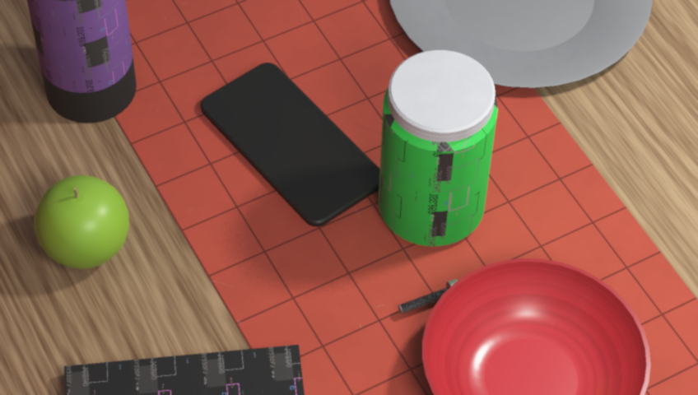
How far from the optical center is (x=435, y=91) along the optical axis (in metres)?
1.28

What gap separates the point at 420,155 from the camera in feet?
4.19

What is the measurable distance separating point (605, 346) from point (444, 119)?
0.21 meters

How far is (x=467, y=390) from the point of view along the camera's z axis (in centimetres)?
129.3

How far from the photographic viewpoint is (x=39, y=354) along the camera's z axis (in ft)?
4.31

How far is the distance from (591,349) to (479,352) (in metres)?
0.08

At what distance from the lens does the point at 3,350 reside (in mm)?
1316

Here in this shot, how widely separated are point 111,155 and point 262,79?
5.60 inches

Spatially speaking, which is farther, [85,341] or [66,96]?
[66,96]

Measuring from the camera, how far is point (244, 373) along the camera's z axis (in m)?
1.29

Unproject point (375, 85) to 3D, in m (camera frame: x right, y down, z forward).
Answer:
(0.023, -0.095, 1.471)

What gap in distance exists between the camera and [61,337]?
4.341 ft

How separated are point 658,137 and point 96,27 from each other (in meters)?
0.47

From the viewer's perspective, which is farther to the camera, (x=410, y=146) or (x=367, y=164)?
(x=367, y=164)

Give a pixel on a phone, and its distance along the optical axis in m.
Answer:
(292, 144), 1.423 m

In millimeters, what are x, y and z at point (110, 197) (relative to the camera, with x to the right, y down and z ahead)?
(-181, 0, 1327)

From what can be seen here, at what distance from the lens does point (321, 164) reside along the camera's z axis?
55.55 inches
